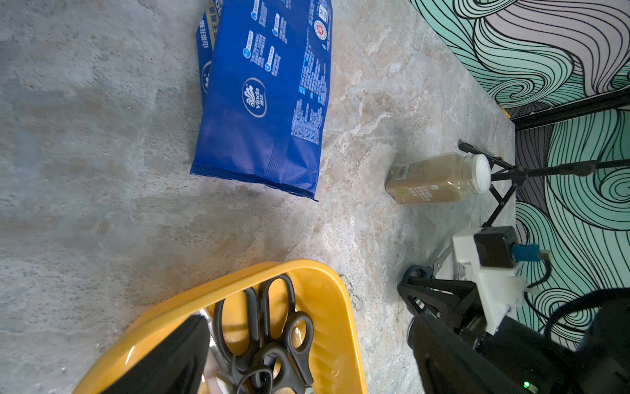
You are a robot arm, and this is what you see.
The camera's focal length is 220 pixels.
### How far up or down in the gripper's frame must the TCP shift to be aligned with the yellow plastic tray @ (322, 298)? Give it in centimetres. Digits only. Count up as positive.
-6.8

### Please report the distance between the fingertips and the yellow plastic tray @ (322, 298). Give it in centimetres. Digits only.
9.9

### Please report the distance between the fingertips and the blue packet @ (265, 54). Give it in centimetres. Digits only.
18.1

